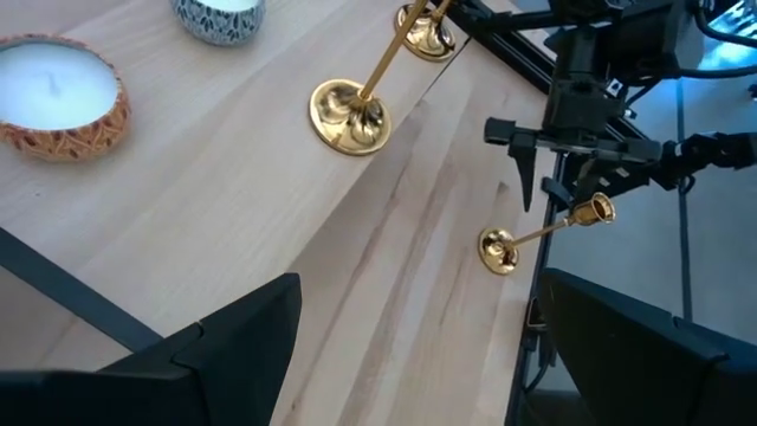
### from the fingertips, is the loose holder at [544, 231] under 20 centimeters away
no

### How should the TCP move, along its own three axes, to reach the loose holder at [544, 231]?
right by 18.6 centimeters, down by 11.8 centimeters, forward by 33.2 centimeters

